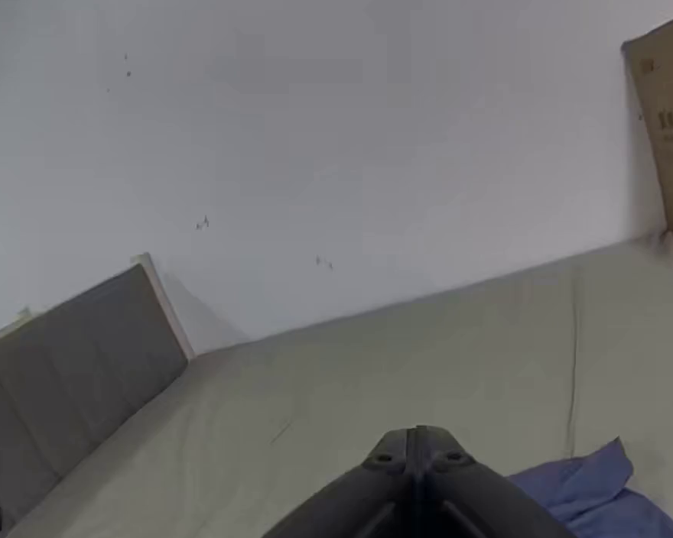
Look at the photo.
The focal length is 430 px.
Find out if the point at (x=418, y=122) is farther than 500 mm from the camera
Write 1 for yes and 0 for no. 1
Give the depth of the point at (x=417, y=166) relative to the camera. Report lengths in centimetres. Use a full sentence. The range from the camera to the point at (x=417, y=166) is 106.5 cm.
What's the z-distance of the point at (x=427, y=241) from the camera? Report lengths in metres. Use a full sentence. The point at (x=427, y=241) appears at a camera distance of 1.117 m.
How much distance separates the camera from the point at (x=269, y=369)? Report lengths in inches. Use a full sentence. Looking through the camera, the point at (x=269, y=369) is about 42.1 in away.
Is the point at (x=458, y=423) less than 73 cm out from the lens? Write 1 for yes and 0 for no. 1
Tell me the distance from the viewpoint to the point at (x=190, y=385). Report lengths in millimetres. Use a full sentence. From where the picture was taken, the point at (x=190, y=385) is about 1172 mm away.
